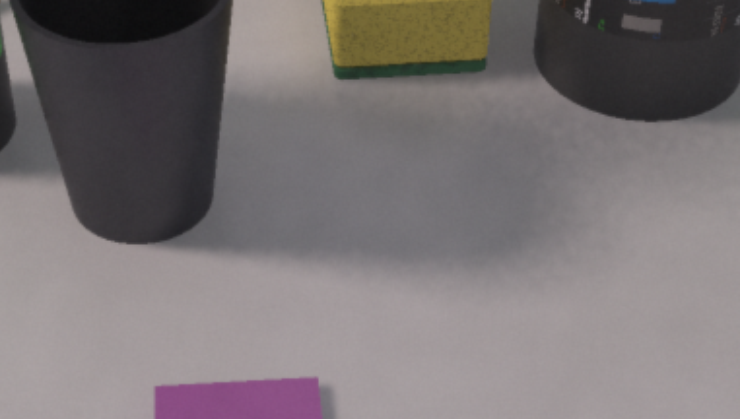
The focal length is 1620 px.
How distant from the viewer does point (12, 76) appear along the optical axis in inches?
26.64

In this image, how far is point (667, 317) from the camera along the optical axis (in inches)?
22.92

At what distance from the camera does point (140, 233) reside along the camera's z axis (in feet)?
1.96

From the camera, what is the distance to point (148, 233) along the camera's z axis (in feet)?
1.97

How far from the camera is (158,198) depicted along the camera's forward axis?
0.59 metres

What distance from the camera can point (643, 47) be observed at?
0.64 m
